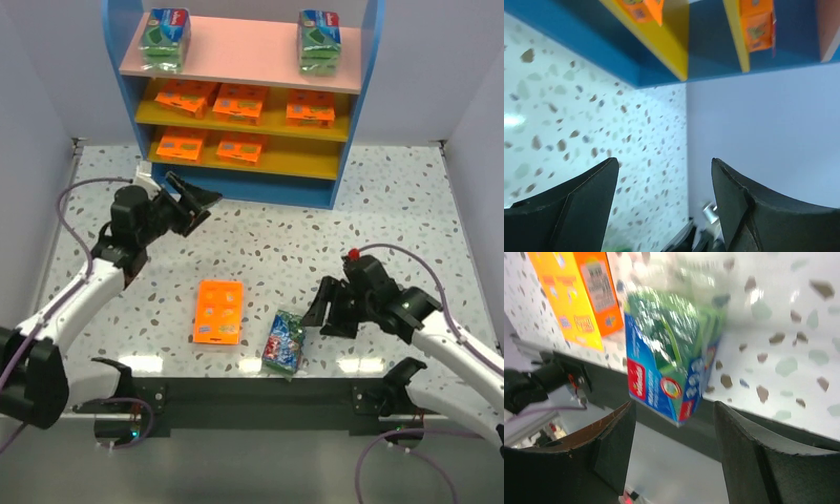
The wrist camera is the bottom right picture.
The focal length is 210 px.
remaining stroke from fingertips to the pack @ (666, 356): 5.0 centimeters
